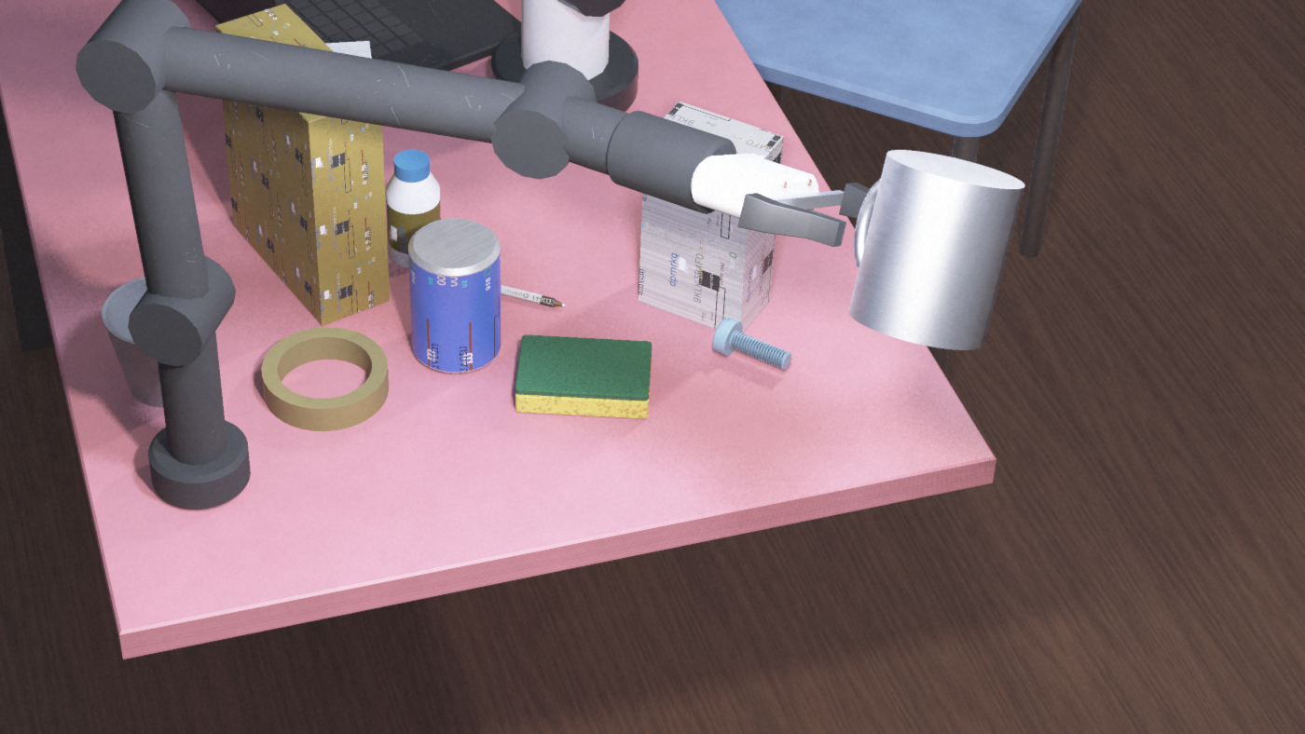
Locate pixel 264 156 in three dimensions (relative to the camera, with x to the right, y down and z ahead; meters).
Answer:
(-0.321, -0.174, 2.097)

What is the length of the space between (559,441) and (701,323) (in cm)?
18.9

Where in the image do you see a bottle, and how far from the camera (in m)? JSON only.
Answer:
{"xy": [410, 201], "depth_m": 2.142}

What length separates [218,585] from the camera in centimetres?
189.2

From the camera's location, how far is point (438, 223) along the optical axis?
2.06 meters

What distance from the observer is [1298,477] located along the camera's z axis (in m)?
3.04

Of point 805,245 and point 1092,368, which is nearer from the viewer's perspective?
point 805,245

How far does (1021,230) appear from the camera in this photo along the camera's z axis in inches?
133.64

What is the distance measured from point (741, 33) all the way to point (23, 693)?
42.57 inches

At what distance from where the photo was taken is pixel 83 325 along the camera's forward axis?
211.4 cm

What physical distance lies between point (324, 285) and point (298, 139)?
0.14m

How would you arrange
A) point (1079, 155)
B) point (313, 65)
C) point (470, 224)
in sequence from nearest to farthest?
point (313, 65)
point (470, 224)
point (1079, 155)

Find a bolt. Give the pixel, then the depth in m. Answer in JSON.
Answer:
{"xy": [747, 345], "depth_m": 2.094}

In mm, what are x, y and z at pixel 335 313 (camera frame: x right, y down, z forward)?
(-266, -45, 2123)

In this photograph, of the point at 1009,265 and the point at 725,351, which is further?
the point at 1009,265

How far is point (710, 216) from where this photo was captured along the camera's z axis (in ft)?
6.78

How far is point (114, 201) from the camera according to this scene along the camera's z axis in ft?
7.36

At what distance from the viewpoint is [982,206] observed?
5.175 feet

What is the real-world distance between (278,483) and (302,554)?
82mm
